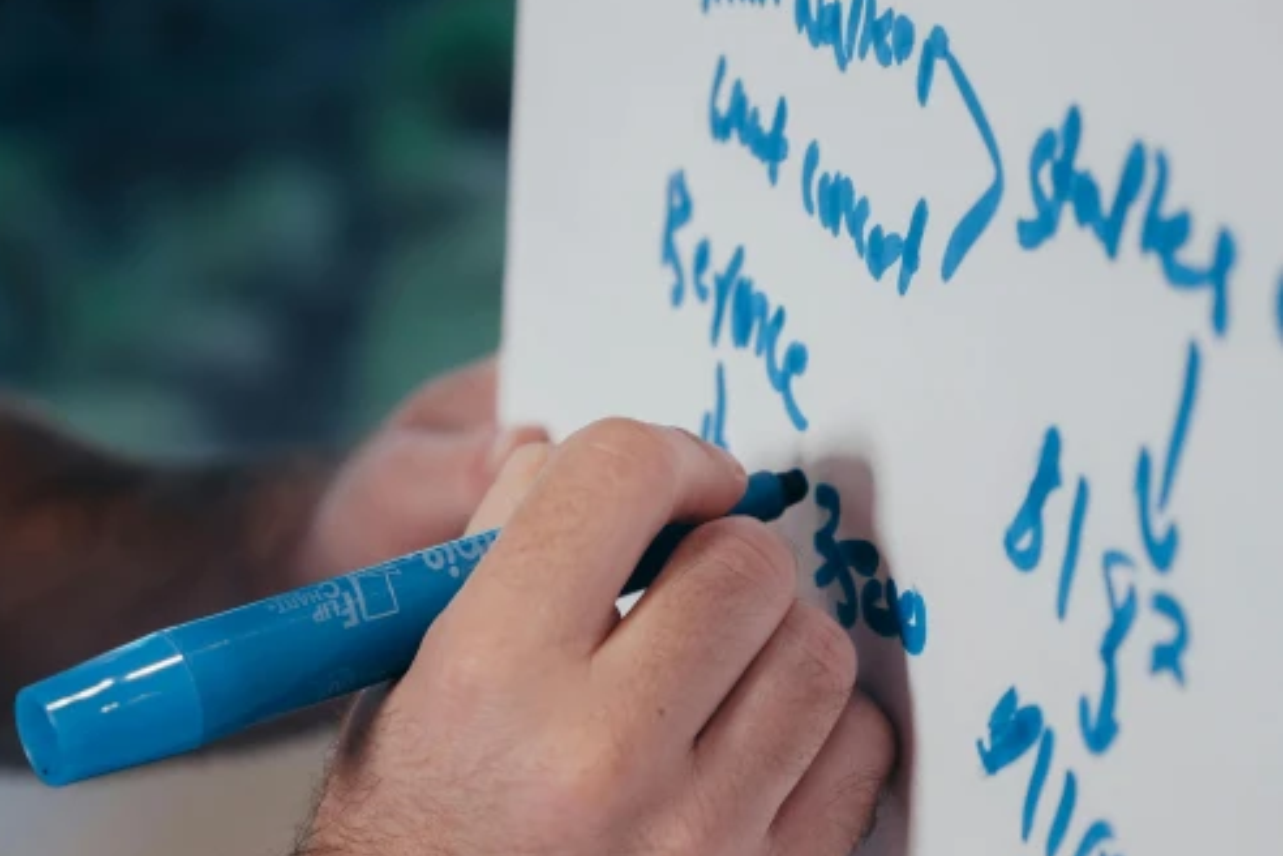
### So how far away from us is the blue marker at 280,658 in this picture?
Estimated at 17.2 in.

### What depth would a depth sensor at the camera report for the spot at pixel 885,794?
It's roughly 17.3 in from the lens.

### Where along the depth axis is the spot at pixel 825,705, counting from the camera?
Depth: 17.0 in.

